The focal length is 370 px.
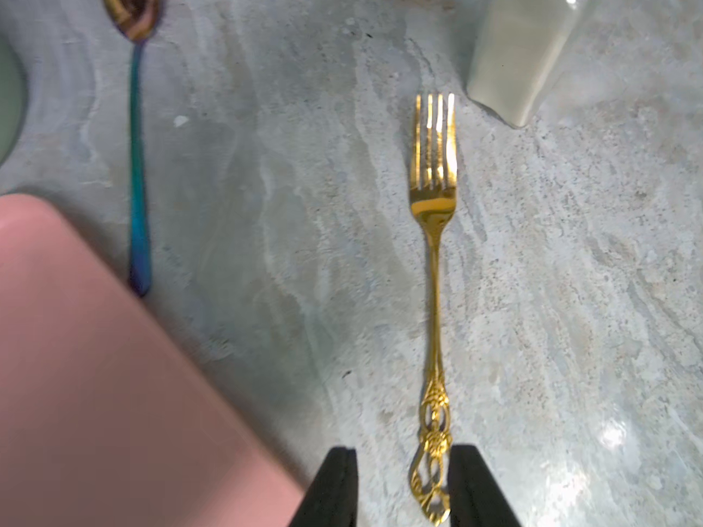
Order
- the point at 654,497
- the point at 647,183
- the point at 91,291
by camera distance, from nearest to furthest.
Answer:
the point at 654,497 → the point at 647,183 → the point at 91,291

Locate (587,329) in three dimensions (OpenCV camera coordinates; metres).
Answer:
(0.128, 0.034, 0.183)

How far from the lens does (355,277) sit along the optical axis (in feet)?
0.685

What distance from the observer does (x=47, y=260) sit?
23.9 cm

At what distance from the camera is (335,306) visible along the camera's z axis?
208 millimetres

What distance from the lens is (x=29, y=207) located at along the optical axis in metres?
0.240

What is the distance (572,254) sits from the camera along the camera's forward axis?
0.627ft

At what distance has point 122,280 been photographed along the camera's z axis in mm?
230

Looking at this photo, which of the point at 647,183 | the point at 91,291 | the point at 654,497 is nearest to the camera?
the point at 654,497

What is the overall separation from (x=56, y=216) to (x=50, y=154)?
0.044m

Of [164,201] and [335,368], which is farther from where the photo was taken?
[164,201]

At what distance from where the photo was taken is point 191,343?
0.217m

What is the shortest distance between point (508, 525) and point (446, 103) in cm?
21.1

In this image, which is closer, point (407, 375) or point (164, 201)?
point (407, 375)

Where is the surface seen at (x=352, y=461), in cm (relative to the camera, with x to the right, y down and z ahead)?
(0.1, 4.6, 9.2)

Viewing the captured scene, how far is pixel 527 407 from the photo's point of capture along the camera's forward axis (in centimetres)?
18.2

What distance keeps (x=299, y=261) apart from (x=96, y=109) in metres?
0.165

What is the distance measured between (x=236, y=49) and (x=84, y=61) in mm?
100

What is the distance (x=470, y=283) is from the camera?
19.8cm

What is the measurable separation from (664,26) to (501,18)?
0.143m

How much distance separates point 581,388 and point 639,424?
33mm

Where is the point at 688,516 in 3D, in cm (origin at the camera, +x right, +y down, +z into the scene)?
(16.6, 11.7, 16.1)

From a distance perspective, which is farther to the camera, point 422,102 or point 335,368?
point 422,102
